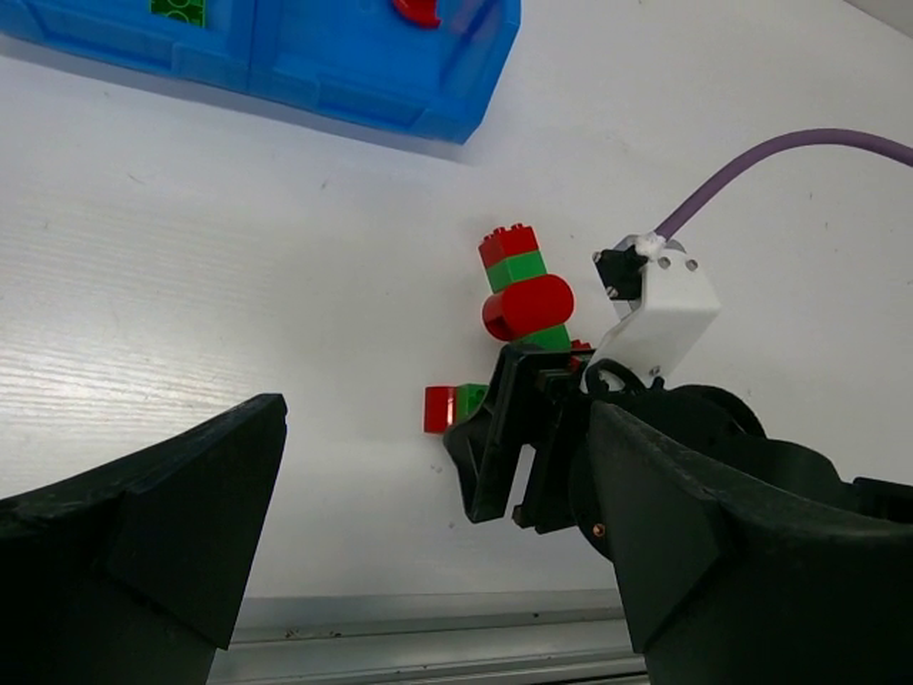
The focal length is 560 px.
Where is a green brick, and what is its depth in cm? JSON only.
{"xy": [521, 267], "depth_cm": 40.7}
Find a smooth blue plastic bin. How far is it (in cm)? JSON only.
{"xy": [324, 39], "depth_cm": 40.7}
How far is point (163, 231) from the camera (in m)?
0.345
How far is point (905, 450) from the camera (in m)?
0.599
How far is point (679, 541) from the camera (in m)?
0.089
